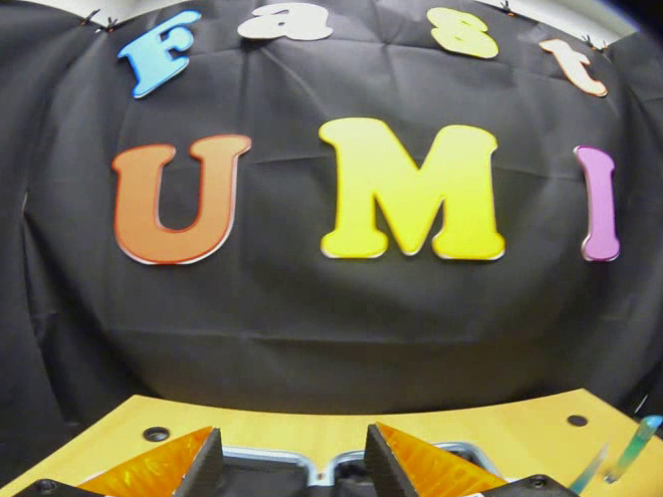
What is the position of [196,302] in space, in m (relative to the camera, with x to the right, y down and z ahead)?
(-0.241, 0.106, 0.524)

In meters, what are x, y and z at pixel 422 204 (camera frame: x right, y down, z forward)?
(0.155, -0.088, 0.527)

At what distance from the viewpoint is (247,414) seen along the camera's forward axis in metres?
0.503

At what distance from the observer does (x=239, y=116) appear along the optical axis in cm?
55.8

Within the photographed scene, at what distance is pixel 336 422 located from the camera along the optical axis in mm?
496

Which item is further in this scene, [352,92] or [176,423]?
[352,92]

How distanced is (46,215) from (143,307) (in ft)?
1.120

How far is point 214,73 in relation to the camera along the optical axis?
1.885 ft

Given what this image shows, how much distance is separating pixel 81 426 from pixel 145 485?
2.589ft

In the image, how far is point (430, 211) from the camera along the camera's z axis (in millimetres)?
525

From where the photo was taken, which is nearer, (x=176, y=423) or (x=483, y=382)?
(x=176, y=423)

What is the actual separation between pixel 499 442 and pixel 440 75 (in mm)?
813

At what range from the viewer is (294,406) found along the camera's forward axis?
0.521m

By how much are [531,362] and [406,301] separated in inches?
12.83

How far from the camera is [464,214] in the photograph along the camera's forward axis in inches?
20.66

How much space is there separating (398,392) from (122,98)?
0.958 metres

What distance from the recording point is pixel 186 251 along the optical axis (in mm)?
529

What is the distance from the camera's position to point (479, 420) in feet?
1.579

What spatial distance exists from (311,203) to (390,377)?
37.3cm

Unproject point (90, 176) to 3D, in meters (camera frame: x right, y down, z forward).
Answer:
(-0.507, -0.203, 0.532)

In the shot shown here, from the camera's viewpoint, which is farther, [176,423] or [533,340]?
[533,340]
